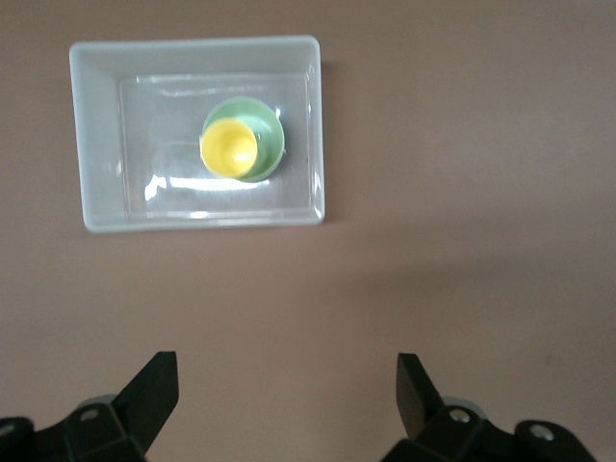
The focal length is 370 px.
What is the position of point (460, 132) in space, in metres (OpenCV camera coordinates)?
(0.236, -0.162, 0.585)

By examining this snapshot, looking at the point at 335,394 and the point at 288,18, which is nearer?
the point at 288,18

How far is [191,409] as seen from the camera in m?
0.617

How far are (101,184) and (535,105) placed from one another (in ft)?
2.202

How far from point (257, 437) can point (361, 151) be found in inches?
19.79

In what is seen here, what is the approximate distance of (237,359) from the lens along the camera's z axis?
611mm

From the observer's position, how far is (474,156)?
58.9 cm

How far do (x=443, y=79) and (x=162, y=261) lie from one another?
0.526 meters

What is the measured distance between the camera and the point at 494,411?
63.0 centimetres

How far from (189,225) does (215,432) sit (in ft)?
1.166

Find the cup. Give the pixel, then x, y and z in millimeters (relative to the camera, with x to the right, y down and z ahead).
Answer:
(230,148), at (-109, -117, 504)

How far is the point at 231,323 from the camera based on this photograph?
0.606m

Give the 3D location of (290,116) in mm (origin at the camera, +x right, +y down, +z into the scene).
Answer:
(-32, -184, 580)

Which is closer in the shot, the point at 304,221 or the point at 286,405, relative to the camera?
the point at 304,221

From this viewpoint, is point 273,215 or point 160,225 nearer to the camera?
point 160,225

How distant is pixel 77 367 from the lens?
0.605 m

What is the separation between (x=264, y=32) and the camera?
1.857 ft

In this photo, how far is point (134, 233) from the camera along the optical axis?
1.929 ft
